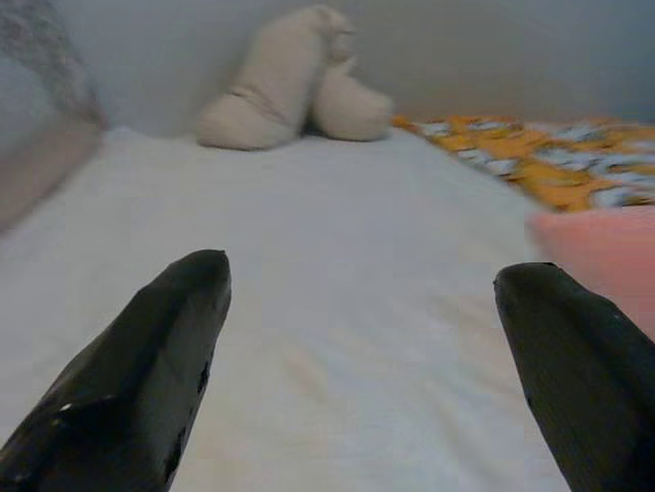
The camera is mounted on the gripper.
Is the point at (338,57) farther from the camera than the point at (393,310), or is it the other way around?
The farther one is the point at (338,57).
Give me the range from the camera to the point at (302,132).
Around 1020 millimeters.
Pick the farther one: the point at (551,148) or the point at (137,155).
The point at (551,148), I'd say.
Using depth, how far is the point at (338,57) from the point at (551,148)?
Close to 556 millimeters.
